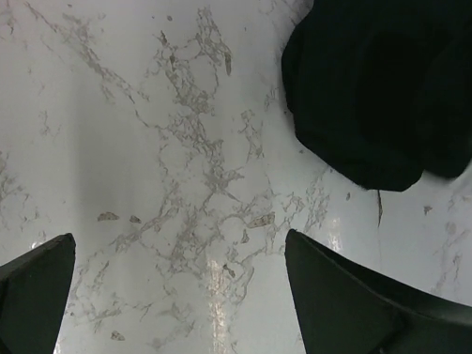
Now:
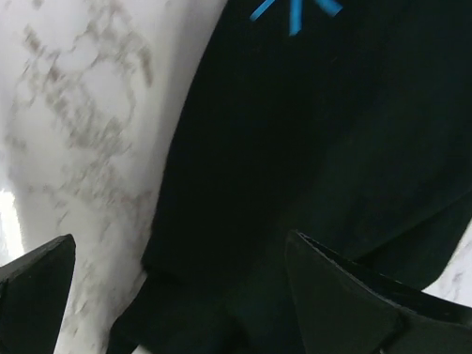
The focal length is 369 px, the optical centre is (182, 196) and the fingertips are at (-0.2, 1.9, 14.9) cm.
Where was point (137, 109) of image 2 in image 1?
[219, 87]
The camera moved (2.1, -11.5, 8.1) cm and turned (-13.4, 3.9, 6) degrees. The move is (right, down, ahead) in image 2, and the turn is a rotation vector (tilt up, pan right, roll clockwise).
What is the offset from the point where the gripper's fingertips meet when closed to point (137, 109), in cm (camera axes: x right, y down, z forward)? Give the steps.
In image 1: (219, 87)
Lens distortion: small
Corrected for the turn = (219, 87) rotated by (13.4, -3.9, -6) degrees = (179, -17)
Disparity in y = -17 − 109 = -126 px
Pixels from centre = -17 − 196 = -213 px
Depth = (focal length × move down − pixels from centre × move ahead) ÷ disparity = (369 × (-11.5) − (-213) × 8.1) ÷ (-126) = (-4243.5 − (-1725.3)) ÷ (-126) = -2518.2 ÷ (-126) = 20.0 cm
Right of the camera = (x − centre x) × depth ÷ focal length = (137 − 182) × 20.0 ÷ 369 = -2.4 cm
Down from the camera = (y − centre y) × depth ÷ focal length = (109 − 196) × 20.0 ÷ 369 = -4.7 cm
From the fingertips = (right, down, depth) − fingertips = (-2.4, -4.7, 20.0) − (-0.2, 1.9, 14.9) = (-2.2, -6.6, 5.1) cm
Would the fingertips close on that exact spot? no
